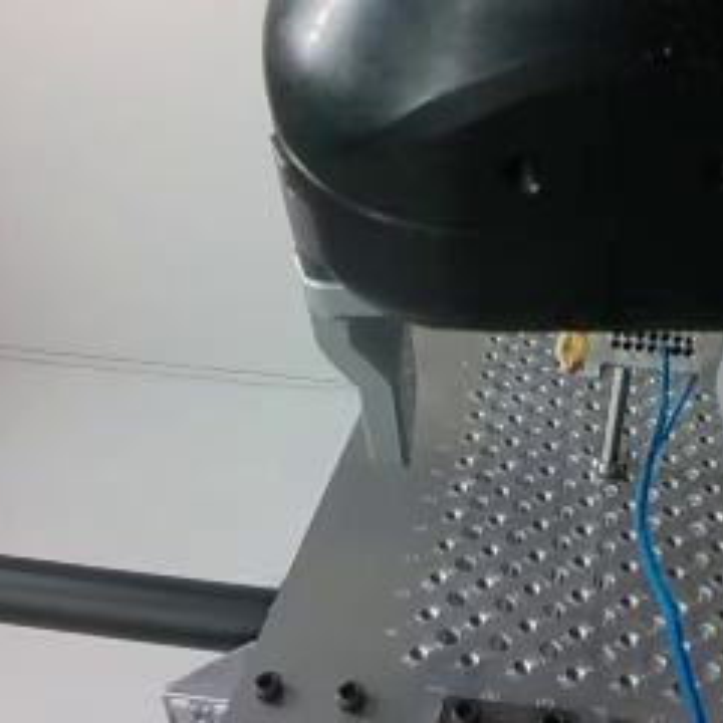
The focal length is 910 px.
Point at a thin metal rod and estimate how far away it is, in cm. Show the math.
Location: (13, 591)
Edges: (55, 627), (63, 564)
Span in the image = √((63 − 55)² + (627 − 564)²) = 64 px
True span ≈ 2.7 cm
Depth = focal length × true span / span in the image = 910 × 2.7 / 64 = 38.4 cm
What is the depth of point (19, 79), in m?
1.43
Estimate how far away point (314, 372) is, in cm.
168.2
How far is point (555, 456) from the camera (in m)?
0.46
